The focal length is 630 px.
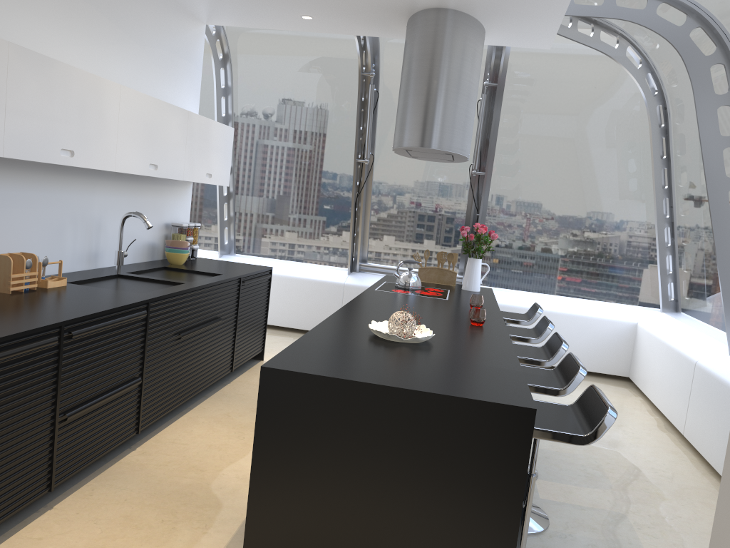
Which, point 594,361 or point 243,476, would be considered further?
point 594,361

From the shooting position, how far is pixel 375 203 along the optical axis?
7050 millimetres

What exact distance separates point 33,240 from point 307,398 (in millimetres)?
2273

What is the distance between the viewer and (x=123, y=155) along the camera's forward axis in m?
3.87

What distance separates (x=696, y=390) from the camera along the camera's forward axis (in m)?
4.59

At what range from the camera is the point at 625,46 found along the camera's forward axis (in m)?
5.62

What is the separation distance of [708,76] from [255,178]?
4589 mm

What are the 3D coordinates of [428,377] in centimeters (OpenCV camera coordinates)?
(25, 40, 247)

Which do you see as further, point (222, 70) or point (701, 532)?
point (222, 70)

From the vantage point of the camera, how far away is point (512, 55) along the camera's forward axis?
19.9 ft

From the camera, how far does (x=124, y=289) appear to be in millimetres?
3752

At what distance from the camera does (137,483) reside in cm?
314

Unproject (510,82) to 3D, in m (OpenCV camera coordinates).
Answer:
(1.45, -1.90, 6.29)

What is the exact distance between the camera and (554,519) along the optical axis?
3.26 m

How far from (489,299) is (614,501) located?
1923 mm

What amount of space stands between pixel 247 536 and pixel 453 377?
1000 mm

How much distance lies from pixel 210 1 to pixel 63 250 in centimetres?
225

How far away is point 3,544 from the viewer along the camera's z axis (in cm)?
251

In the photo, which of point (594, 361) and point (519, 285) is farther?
point (519, 285)

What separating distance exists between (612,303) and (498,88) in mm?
2703

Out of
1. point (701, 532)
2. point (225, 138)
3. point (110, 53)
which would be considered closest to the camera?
point (701, 532)

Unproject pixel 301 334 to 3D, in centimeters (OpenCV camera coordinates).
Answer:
(-71, 67, 702)

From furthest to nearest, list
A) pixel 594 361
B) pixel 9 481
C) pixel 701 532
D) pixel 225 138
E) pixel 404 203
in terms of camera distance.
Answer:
pixel 404 203 → pixel 594 361 → pixel 225 138 → pixel 701 532 → pixel 9 481
